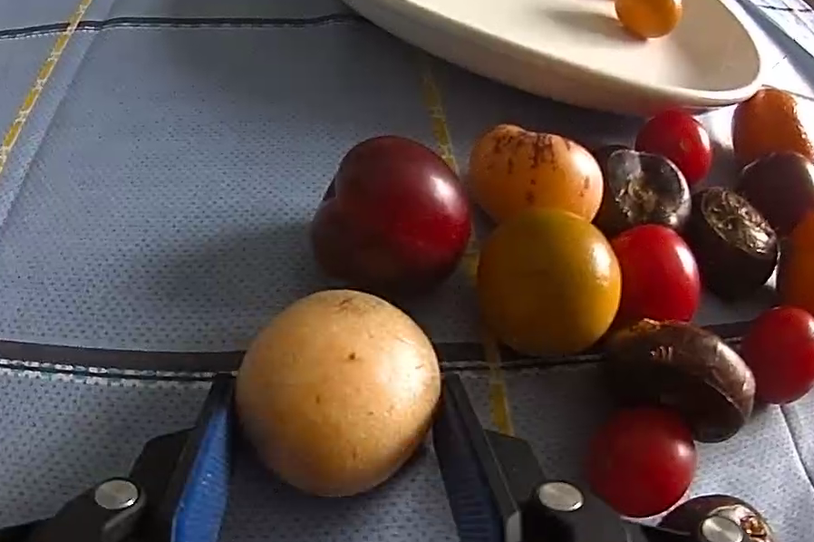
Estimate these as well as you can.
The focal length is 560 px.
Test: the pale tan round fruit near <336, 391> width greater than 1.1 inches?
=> yep
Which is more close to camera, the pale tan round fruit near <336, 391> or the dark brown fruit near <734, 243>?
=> pale tan round fruit
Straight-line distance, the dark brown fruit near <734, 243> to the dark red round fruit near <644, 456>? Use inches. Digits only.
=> 3.6
